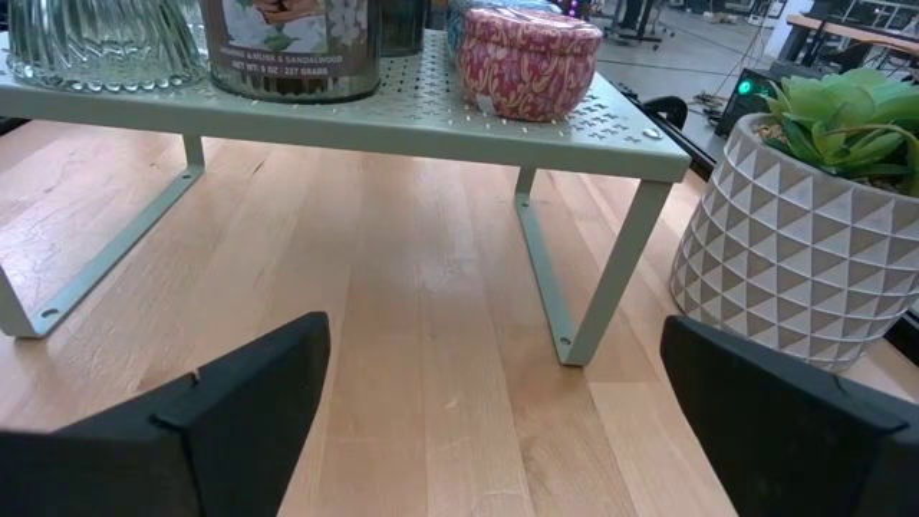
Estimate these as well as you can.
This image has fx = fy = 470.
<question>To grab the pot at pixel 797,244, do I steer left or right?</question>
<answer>Hmm, right.</answer>
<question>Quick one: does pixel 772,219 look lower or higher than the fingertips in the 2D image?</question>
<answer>In the 2D image, pixel 772,219 appears higher than the fingertips.</answer>
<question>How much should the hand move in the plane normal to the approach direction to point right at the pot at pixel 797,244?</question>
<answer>It's 0.173 m to the right and 0.025 m down in the gripper's frame.</answer>
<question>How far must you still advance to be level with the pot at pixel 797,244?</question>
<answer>About 0.142 m along the axis.</answer>
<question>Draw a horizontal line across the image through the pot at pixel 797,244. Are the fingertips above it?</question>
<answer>No.</answer>
